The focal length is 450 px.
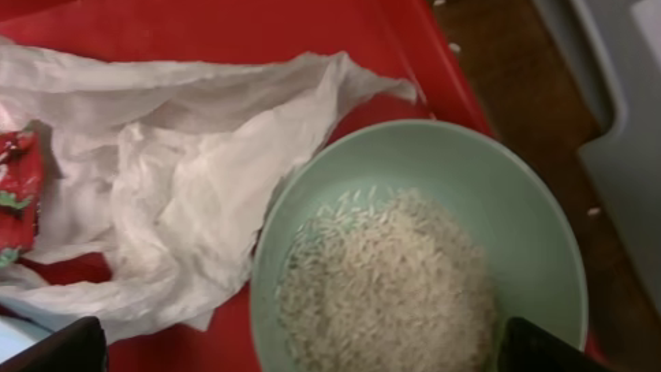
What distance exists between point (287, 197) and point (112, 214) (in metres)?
0.062

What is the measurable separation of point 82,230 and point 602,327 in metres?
0.234

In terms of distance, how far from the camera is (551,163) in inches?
8.90

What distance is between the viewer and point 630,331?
0.728ft

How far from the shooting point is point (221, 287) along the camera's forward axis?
15.7 cm

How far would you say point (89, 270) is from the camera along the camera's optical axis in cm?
16.2

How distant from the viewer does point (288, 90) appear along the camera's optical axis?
0.150m

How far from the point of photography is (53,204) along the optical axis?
0.145 m

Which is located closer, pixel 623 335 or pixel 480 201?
pixel 480 201

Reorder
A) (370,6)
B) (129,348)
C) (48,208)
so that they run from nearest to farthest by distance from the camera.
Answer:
(48,208), (129,348), (370,6)

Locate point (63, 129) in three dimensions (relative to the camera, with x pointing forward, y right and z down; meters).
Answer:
(0.150, -0.094, -0.020)

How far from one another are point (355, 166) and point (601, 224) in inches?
5.49

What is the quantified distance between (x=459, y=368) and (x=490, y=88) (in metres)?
0.133

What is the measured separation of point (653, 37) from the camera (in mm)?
180

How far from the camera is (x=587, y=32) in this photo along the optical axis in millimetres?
199

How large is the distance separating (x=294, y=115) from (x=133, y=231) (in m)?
0.069

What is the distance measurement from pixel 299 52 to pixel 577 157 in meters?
0.149

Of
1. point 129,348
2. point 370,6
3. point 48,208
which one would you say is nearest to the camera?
point 48,208

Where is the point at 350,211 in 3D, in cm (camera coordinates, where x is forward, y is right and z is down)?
(18.4, 0.8, 1.0)

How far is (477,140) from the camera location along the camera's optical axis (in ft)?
0.527

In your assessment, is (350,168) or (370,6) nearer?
(350,168)

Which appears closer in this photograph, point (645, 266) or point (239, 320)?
point (239, 320)

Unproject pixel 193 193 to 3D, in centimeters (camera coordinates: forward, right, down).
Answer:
(15.8, -5.0, 0.3)
